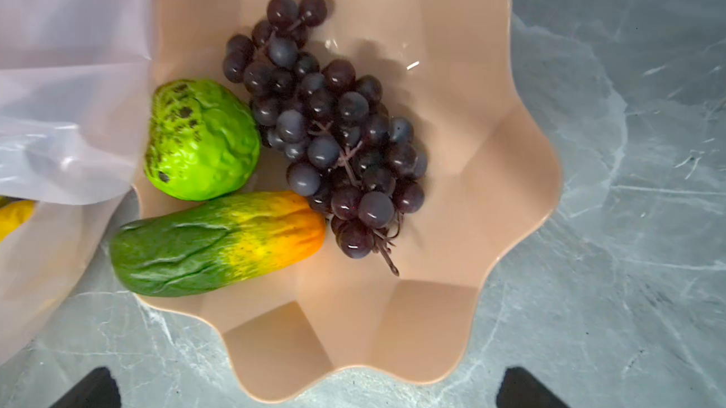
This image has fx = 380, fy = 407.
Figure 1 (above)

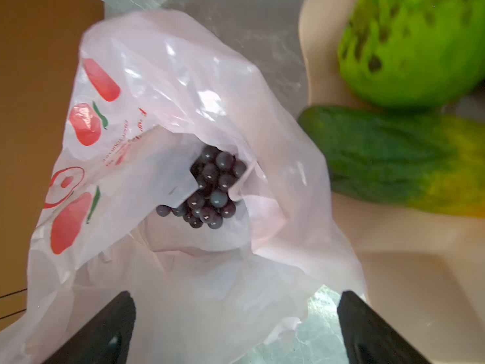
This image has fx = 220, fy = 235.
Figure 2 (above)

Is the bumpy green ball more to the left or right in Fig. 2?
Right
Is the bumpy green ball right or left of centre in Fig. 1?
Left
